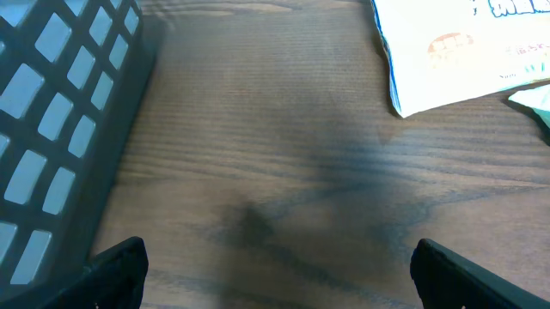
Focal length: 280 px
The point at 94,65 lies at roughly 0.18 m from the camera.
The point at 197,218 lies at roughly 0.19 m from the camera.
The point at 43,236 lies at roughly 0.15 m from the camera.
The point at 108,254 lies at roughly 0.08 m from the camera.
The point at 13,249 lies at roughly 0.13 m from the camera.
The point at 81,162 lies at roughly 0.17 m from the camera.
